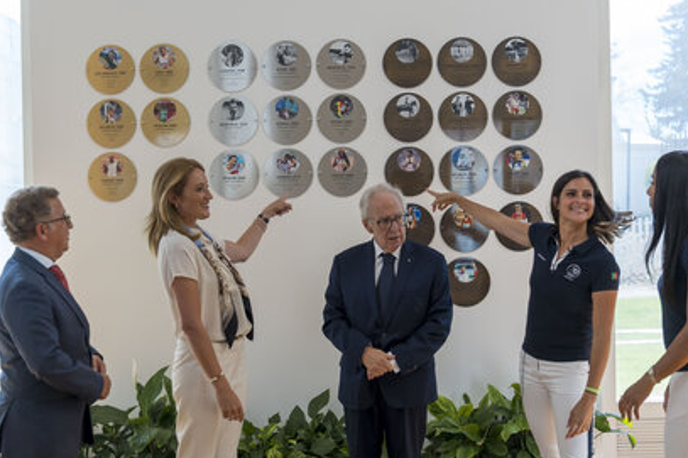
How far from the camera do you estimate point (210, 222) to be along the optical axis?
15.7 feet

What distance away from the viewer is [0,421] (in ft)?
10.0

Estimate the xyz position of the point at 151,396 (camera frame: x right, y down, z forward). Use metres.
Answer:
(-0.93, 0.81, 4.48)

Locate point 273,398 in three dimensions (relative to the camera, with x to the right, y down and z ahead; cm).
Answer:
(-37, 87, 476)

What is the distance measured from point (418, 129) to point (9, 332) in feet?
8.00

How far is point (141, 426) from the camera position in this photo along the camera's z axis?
4.43m

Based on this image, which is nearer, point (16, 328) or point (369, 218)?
point (16, 328)

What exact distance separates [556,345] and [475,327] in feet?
3.91

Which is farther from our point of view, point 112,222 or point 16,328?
point 112,222

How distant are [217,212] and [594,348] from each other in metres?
2.16

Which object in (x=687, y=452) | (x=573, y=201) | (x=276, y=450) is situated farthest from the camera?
(x=276, y=450)

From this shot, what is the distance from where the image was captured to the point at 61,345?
3083 mm

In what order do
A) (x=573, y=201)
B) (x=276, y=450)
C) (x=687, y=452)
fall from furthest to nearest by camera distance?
(x=276, y=450)
(x=573, y=201)
(x=687, y=452)

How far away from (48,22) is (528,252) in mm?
2728

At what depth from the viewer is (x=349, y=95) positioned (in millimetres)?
4809

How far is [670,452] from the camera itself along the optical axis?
2864 mm

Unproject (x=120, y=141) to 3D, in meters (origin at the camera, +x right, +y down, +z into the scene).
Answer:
(-1.14, -0.45, 4.83)

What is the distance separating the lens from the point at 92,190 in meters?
4.83

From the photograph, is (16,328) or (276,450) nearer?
(16,328)

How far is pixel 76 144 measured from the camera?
15.9ft

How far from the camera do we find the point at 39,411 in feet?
9.95

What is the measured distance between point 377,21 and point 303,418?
2.05 meters

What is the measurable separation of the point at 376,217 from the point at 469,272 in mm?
1091
